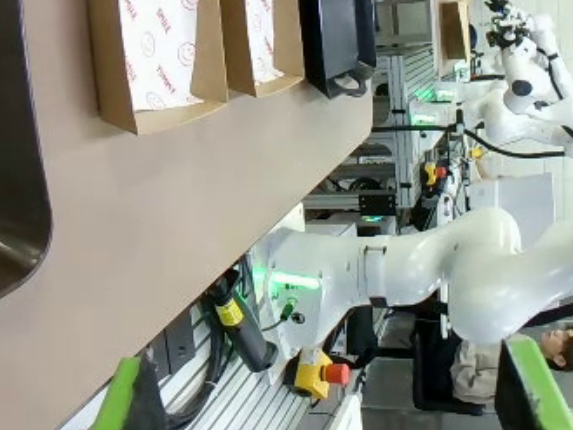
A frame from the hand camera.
### Give the depth of point (244, 272) relative to the camera.
approximately 2.9 feet

### Tell me the distance from the camera to point (434, 399).
approximately 10.8 feet

### In this picture, how far from the camera is point (352, 404)?
approximately 4.3 feet

### depth check: point (411, 152) vs point (242, 399), which is farther
point (411, 152)

